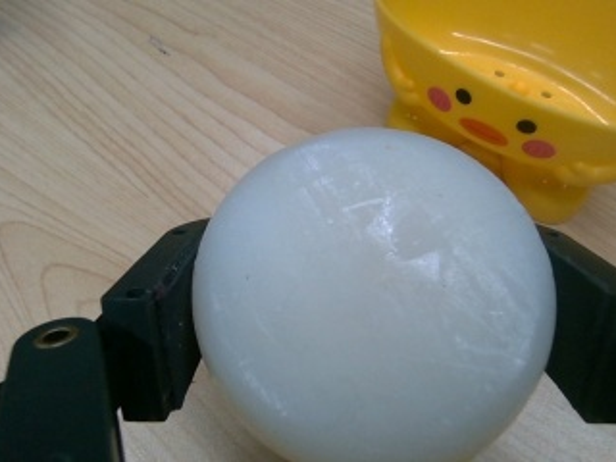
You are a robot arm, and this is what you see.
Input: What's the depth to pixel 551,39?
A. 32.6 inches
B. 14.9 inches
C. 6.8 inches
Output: C
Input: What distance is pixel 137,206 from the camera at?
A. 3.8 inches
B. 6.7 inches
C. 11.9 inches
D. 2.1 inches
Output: B
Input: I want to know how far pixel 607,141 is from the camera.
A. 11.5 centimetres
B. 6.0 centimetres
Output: A
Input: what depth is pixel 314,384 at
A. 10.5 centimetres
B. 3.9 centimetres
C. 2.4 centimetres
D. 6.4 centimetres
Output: D
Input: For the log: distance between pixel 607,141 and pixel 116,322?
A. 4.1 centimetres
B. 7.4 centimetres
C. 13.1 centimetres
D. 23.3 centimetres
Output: C
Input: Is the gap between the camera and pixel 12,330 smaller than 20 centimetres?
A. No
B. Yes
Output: B
